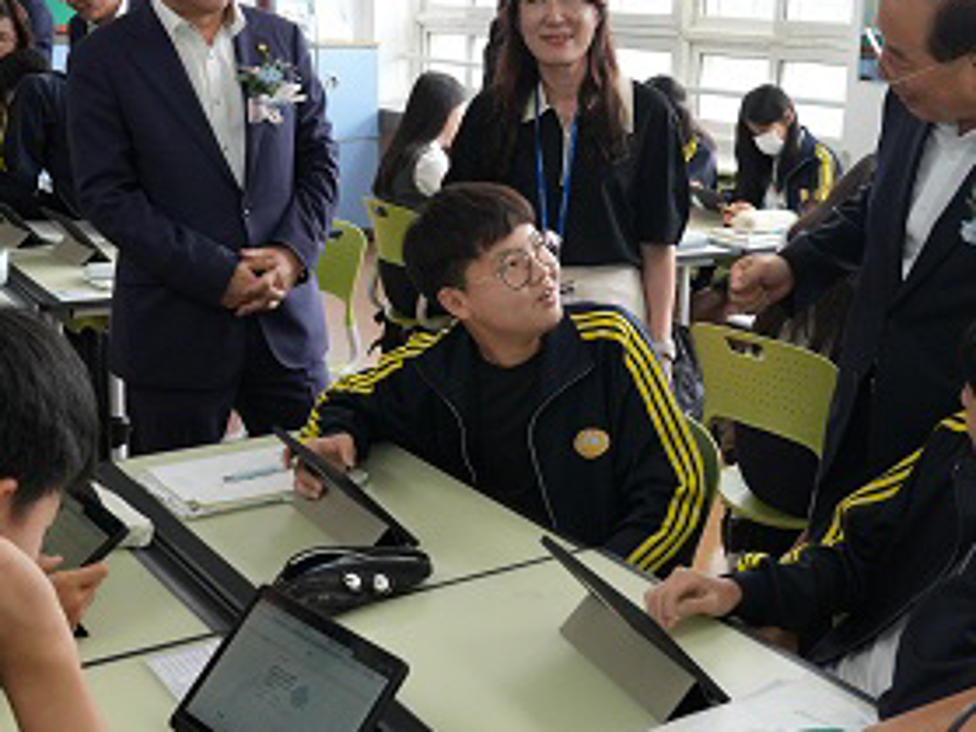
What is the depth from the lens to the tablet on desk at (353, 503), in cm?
177.7
